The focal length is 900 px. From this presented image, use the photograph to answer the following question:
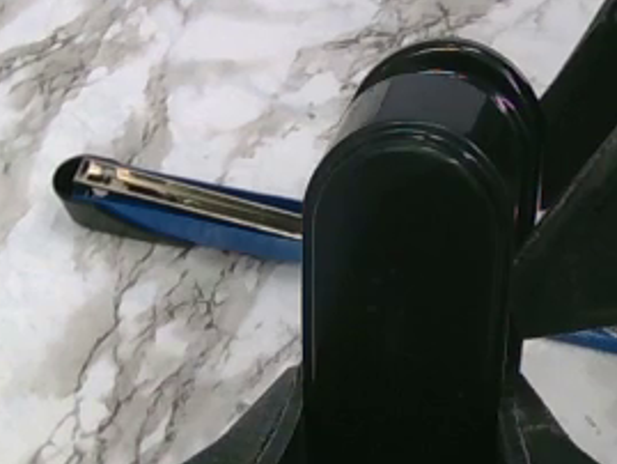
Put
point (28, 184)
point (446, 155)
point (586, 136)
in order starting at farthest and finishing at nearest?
point (28, 184) → point (586, 136) → point (446, 155)

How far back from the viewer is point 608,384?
40.6 cm

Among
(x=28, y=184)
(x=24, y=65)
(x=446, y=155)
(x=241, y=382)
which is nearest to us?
(x=446, y=155)

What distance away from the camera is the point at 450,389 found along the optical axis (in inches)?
4.64

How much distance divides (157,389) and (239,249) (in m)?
0.074

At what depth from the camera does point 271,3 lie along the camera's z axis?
527 mm

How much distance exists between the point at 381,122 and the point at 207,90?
1.280 ft

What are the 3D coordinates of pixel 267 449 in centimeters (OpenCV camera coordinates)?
(-0.5, 2.5, 10.6)

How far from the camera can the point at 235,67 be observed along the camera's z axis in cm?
50.1

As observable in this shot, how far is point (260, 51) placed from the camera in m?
0.507

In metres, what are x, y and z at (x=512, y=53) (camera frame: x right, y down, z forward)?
(0.118, -0.103, 0.513)

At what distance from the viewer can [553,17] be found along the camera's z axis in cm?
53.0

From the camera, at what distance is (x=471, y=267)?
0.110 m

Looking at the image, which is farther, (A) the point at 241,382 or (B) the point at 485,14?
(B) the point at 485,14

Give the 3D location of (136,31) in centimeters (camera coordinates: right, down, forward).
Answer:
(-9.1, -10.8, 51.2)

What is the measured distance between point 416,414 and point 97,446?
295mm

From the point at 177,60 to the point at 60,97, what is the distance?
63 mm

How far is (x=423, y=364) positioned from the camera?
4.62 inches

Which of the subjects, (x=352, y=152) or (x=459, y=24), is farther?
(x=459, y=24)

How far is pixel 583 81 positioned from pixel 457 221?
10.9cm

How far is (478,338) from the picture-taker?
4.49 inches

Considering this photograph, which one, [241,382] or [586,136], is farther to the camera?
[241,382]

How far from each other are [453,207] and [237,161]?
36.5cm
